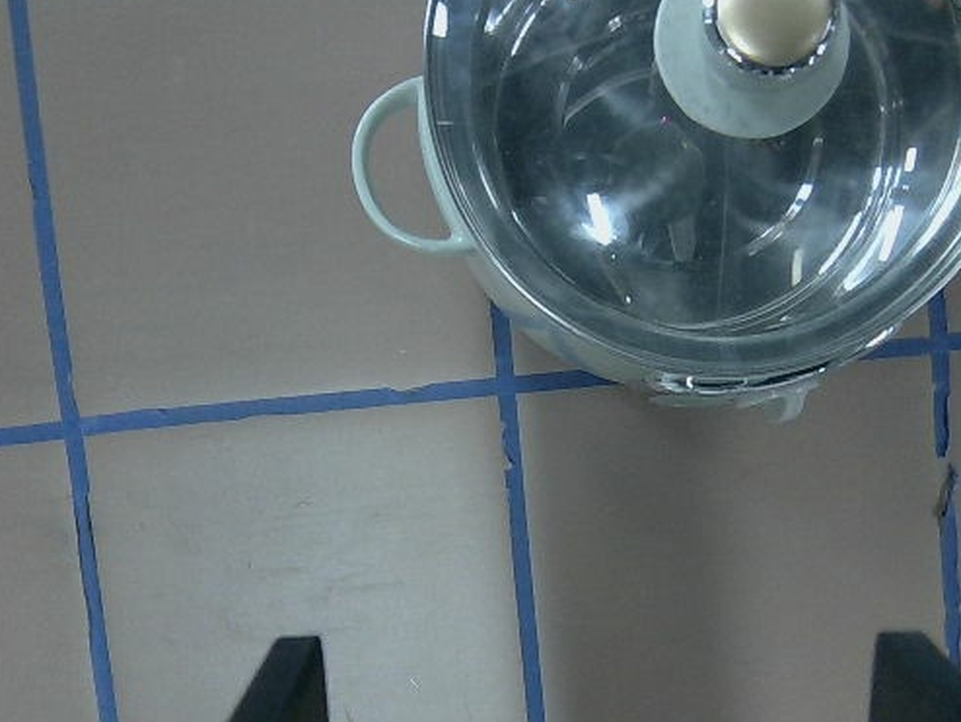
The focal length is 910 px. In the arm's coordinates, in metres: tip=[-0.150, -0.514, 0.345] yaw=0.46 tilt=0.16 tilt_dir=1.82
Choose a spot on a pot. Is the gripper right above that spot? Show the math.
Pot: at (707, 181)
Going straight down, the gripper lands at: (546, 481)
Offset right in the image ≈ 0.079 m
Offset up in the image ≈ 0.151 m
Image right, in the arm's axes = (cos(yaw), sin(yaw)) = (cos(0.46), sin(0.46)) = (0.896, 0.444)
Image up, in the arm's axes = (-sin(yaw), cos(yaw)) = (-0.444, 0.896)
Move = offset right × image right + offset up × image up = 0.079 × (0.896, 0.444) + 0.151 × (-0.444, 0.896) = (0.004, 0.170) m
Goal = tip + move = (-0.150, -0.514) + (0.004, 0.170) = (-0.146, -0.344) m
Length of the move = √(0.004² + 0.170²) = 0.170 m
Lined up (within 0.02 m)? 0.170 ≥ 0.02, so no
